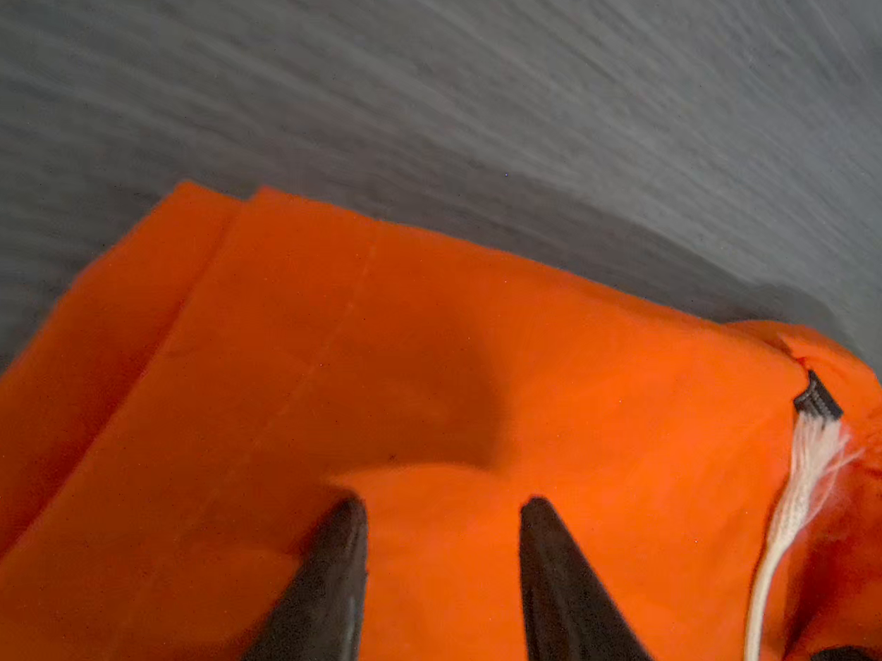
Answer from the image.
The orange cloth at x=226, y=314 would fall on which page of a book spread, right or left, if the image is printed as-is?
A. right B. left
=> B
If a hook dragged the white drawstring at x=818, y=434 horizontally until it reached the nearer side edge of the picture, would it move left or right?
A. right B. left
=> A
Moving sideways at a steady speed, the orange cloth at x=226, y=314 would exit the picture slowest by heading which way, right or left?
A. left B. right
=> B
